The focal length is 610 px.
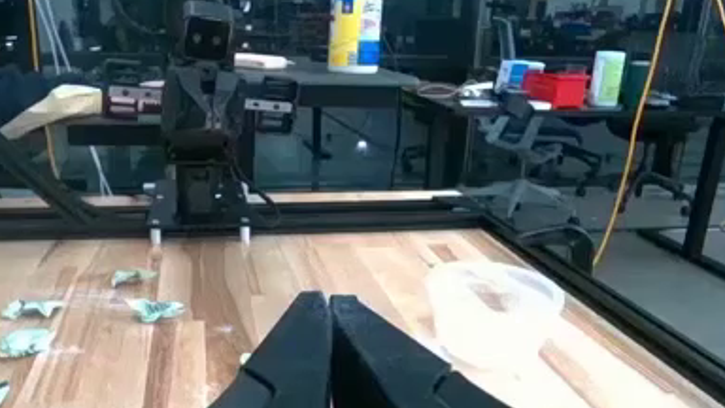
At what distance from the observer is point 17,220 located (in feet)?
2.272

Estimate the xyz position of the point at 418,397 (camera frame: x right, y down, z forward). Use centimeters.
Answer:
(0.6, 2.2, 7.0)

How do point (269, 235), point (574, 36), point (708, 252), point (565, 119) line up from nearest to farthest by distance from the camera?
point (269, 235), point (565, 119), point (708, 252), point (574, 36)

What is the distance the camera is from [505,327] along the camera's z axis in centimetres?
48.3

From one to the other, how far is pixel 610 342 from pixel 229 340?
32.5cm

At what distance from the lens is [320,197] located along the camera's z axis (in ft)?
2.946

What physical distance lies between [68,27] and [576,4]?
2946 millimetres

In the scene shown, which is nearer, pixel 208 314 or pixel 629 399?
pixel 629 399

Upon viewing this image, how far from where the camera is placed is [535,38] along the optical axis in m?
3.682

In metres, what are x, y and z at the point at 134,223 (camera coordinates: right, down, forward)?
(-0.281, 0.024, 0.722)

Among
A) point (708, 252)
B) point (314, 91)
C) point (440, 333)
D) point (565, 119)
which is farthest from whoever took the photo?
point (708, 252)

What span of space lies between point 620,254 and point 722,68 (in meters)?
1.259

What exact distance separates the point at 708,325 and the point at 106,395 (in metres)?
2.686

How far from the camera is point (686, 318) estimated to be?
2654mm

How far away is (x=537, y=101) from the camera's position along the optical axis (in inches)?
107.76

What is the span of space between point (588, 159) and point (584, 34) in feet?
2.385

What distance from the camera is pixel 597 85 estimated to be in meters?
2.728

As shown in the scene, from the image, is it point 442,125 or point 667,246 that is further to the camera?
point 667,246

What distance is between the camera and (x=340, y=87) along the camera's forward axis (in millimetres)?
1290

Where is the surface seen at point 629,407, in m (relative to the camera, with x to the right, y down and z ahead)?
(0.187, 0.145, 0.462)

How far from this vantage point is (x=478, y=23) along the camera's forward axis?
11.973ft

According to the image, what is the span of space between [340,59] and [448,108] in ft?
4.140

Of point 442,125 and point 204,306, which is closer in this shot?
point 204,306
